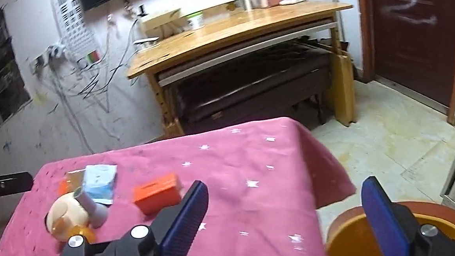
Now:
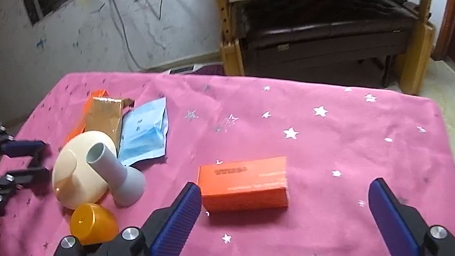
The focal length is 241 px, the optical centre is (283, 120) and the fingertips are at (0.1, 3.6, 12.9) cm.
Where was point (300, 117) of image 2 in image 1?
[193, 154]
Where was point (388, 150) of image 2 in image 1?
[244, 157]
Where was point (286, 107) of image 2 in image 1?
[185, 151]
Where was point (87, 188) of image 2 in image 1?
[75, 220]
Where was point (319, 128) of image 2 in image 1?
[203, 157]
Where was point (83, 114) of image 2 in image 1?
[63, 185]
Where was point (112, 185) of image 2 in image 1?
[90, 212]
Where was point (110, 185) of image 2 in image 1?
[89, 213]
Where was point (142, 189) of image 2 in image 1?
[107, 215]
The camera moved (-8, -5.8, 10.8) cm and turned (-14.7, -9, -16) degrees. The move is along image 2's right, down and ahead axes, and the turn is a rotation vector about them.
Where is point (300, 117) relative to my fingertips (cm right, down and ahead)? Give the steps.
In image 1: (193, 154)
Lens distortion: too large to triangulate
Estimated depth ≈ 19.7 cm
Right of the camera = (x - centre x) * depth / focal length = (300 - 283) * 19.7 / 241 = 1.4 cm
Down from the camera = (y - centre y) * depth / focal length = (117 - 120) * 19.7 / 241 = -0.2 cm
From the fingertips = (right, down, depth) - fingertips = (1.4, -0.2, 19.7) - (0.1, 3.6, 12.9) = (1.3, -3.8, 6.8) cm
Between the fingers? no
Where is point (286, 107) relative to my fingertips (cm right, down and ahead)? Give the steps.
In image 1: (185, 151)
Lens distortion: too large to triangulate
Estimated depth ≈ 20.6 cm
Right of the camera = (x - centre x) * depth / focal length = (286 - 283) * 20.6 / 241 = 0.3 cm
Down from the camera = (y - centre y) * depth / focal length = (107 - 120) * 20.6 / 241 = -1.1 cm
From the fingertips = (right, down, depth) - fingertips = (0.3, -1.1, 20.6) - (0.1, 3.6, 12.9) = (0.2, -4.7, 7.7) cm
Between the fingers? no
